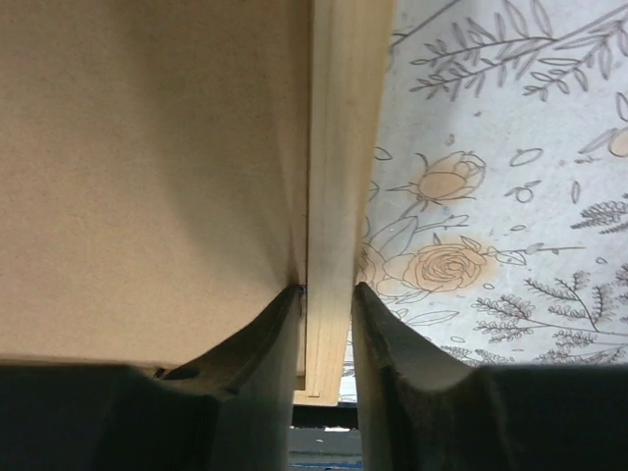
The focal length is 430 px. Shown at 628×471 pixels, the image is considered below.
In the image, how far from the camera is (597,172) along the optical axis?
115 mm

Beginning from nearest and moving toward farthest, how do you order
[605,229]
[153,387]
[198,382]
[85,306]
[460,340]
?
[153,387], [198,382], [605,229], [85,306], [460,340]

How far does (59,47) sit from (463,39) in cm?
8.7

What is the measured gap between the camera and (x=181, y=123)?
0.10m

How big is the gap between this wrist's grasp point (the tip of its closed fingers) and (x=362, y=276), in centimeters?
1.5

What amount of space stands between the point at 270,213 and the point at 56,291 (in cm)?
8.7

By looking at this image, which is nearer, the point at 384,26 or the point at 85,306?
the point at 384,26

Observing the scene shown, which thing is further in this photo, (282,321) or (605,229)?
(605,229)

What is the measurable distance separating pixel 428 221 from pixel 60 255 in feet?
0.39

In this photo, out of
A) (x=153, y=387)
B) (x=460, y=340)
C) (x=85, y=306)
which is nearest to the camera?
(x=153, y=387)

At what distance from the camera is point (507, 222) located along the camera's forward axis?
0.13 metres

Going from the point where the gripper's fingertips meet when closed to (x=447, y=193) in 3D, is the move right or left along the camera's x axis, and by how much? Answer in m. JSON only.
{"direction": "right", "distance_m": 0.036}

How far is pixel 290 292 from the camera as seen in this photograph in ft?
0.43

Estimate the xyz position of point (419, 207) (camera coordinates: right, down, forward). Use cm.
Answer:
(3.2, -0.8, 12.7)

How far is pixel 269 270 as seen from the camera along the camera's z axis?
0.466 feet

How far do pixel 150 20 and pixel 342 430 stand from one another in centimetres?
24.0

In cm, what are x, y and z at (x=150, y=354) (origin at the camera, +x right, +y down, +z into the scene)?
(-6.9, 5.1, 18.1)

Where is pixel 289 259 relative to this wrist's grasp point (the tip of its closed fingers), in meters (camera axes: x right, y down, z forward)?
(-0.011, -0.012, -0.011)

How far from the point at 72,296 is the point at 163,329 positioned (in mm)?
34

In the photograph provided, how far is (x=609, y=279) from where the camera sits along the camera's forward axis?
0.15 metres

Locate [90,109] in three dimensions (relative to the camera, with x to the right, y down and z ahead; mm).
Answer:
(-53, -30, 101)

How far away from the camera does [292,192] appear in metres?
0.12

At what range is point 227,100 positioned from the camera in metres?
0.10

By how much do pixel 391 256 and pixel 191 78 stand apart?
8.3 centimetres

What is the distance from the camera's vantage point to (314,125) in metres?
0.10

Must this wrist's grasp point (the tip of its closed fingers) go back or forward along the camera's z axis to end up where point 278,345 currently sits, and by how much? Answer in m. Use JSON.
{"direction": "back", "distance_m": 0.052}

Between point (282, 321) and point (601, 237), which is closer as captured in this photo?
point (282, 321)
